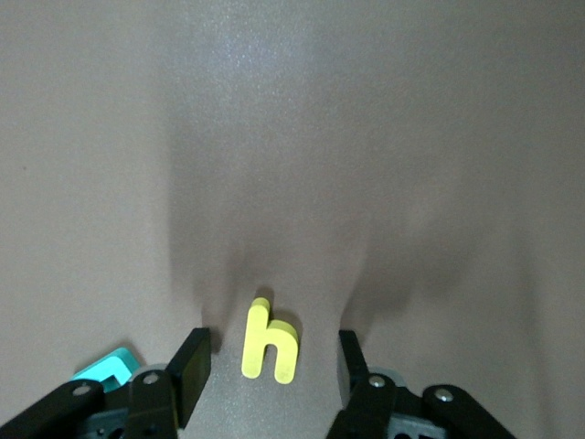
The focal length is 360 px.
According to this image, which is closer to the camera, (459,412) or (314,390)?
(459,412)

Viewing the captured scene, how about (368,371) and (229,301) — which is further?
(229,301)

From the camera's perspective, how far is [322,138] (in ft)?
0.469

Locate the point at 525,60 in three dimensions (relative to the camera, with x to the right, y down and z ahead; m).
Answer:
(0.088, -0.062, 0.134)

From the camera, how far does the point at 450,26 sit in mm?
134

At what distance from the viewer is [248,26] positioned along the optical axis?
5.45 inches

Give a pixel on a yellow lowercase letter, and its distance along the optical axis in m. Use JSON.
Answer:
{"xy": [252, 346], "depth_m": 0.150}

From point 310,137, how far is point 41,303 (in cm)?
14.2

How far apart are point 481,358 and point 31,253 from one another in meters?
0.204

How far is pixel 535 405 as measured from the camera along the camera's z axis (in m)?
0.154

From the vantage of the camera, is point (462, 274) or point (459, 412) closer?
point (459, 412)

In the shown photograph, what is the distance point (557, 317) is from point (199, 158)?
16.4 cm

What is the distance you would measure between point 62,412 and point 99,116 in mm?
110

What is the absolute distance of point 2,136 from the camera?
151mm

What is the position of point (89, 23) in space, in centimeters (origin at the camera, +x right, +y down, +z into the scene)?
(-8.3, -8.1, 14.2)

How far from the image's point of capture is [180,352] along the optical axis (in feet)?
0.452

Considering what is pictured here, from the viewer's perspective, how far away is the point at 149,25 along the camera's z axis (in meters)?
0.141

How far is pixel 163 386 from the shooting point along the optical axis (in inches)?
4.46
